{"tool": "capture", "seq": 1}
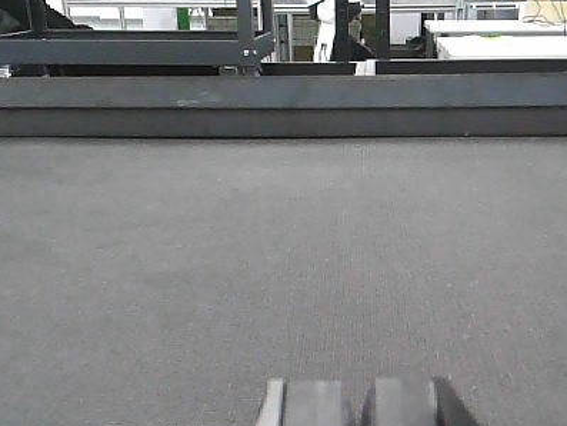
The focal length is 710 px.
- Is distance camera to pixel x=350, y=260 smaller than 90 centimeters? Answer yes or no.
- Yes
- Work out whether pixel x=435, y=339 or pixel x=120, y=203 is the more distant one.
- Pixel x=120, y=203
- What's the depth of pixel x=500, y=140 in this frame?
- 88.6 centimeters
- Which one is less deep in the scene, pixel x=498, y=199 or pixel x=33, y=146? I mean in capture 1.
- Pixel x=498, y=199
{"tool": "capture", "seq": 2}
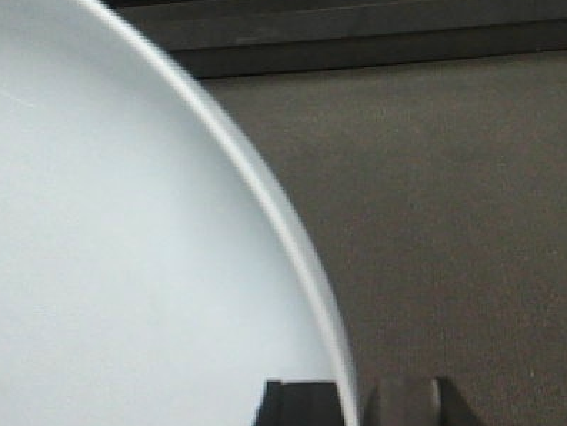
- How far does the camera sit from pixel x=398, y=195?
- 65.3 centimeters
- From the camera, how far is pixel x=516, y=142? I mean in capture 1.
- 87.6 centimeters
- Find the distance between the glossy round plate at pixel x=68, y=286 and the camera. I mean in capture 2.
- 14.4 centimeters
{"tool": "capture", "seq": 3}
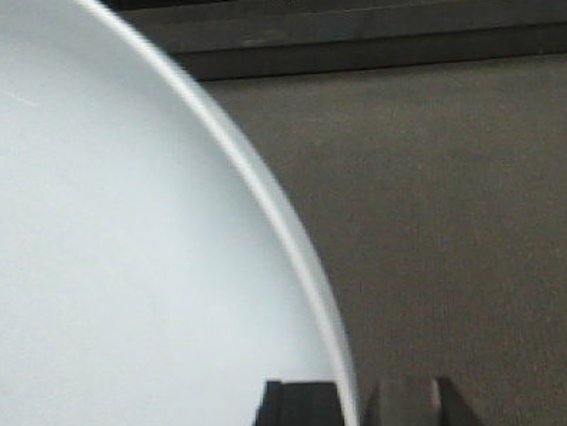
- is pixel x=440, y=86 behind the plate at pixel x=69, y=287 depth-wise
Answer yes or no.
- Yes
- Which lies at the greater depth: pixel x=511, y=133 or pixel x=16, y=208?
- Pixel x=511, y=133
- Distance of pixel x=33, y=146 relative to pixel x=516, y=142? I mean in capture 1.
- 59.7 centimeters
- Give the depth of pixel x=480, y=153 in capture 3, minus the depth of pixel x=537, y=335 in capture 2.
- 25.0 centimeters
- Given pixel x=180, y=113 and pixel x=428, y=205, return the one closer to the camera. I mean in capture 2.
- Pixel x=180, y=113
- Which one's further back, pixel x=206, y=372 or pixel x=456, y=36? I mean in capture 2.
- Pixel x=456, y=36
